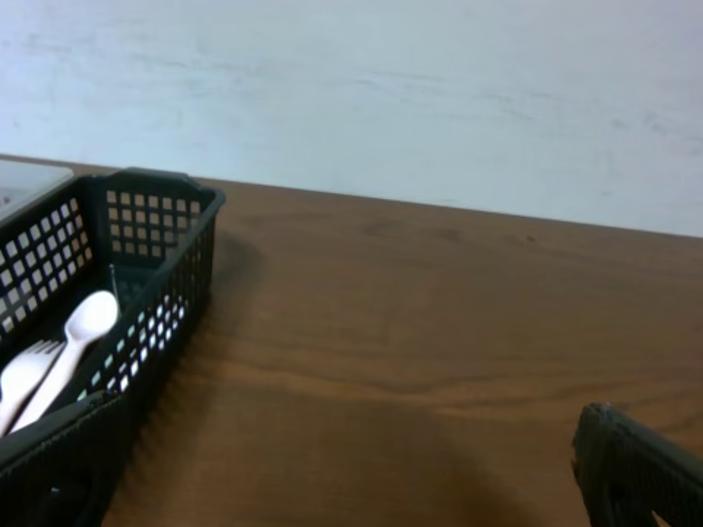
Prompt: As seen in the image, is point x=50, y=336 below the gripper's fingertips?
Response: No.

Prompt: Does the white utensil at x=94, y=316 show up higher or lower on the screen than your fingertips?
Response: The white utensil at x=94, y=316 is higher in the image.

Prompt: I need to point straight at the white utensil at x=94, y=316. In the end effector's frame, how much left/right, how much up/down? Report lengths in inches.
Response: Move 7.6 in to the left and 4.6 in down.

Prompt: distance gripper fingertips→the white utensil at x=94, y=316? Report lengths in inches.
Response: 12.8 in away.

